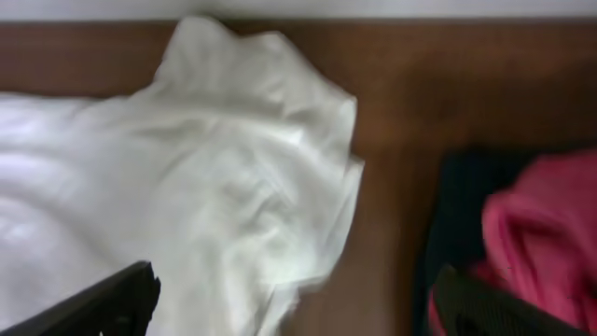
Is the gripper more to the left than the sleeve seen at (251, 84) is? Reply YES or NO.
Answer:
NO
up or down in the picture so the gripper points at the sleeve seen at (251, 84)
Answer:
up
